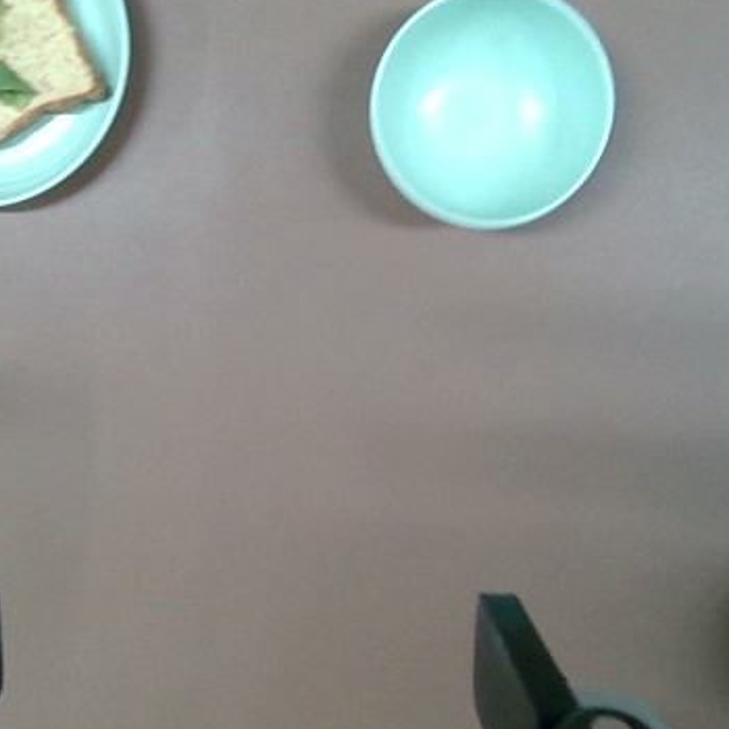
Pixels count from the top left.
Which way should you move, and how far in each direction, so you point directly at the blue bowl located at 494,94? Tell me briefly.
5.3 inches right and 7.0 inches up in the gripper's frame.
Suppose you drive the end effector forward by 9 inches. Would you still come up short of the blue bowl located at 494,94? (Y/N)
Y
